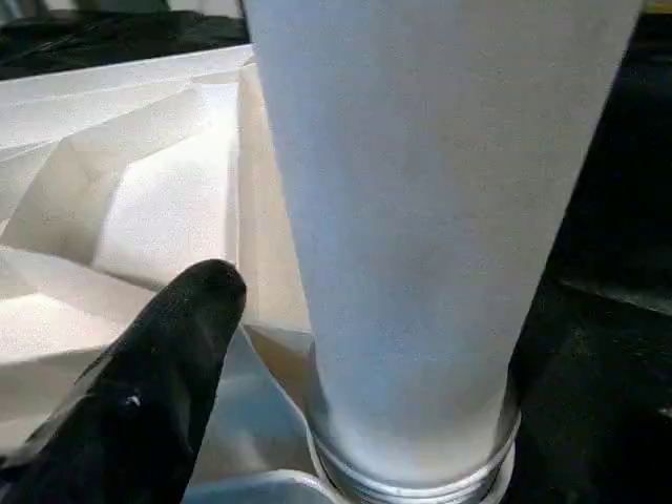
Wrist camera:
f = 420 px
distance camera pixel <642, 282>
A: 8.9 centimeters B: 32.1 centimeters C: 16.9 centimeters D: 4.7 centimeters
C
